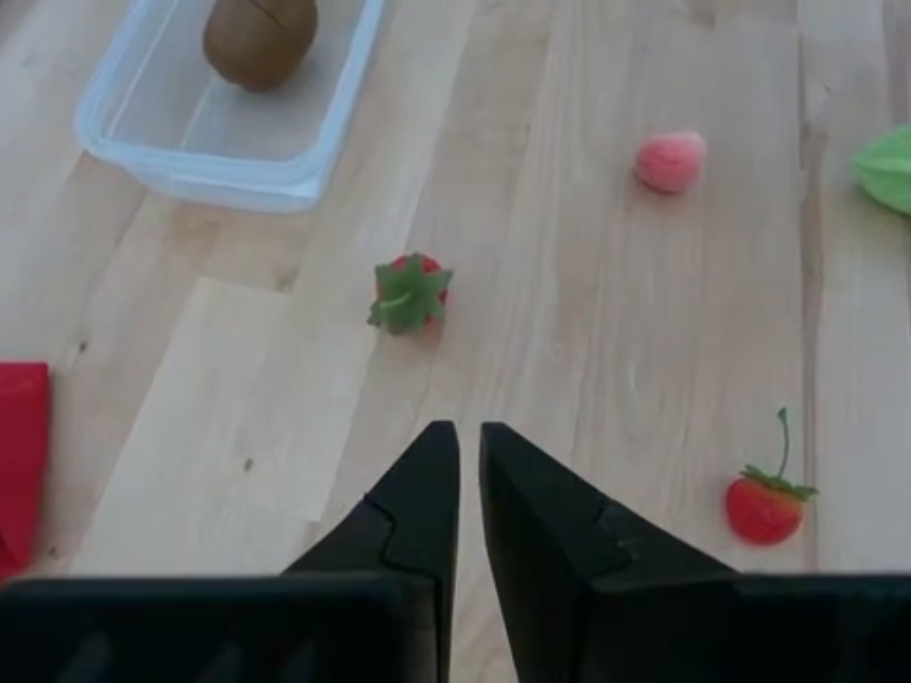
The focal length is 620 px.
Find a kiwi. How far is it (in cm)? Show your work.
Location: (257, 38)
Edges: (204, 46), (310, 46)
Apparent size = 310 - 204 = 106 px
True size ≈ 5.5 cm
Depth = focal length × true size / apparent size = 620 × 5.5 / 106 = 32.2 cm
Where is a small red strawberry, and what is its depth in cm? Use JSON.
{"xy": [763, 499], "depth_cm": 22.9}
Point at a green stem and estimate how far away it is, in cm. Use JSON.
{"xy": [784, 406], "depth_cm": 26.1}
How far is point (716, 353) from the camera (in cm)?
27.2
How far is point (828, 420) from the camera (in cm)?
25.8
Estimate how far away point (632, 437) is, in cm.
25.8
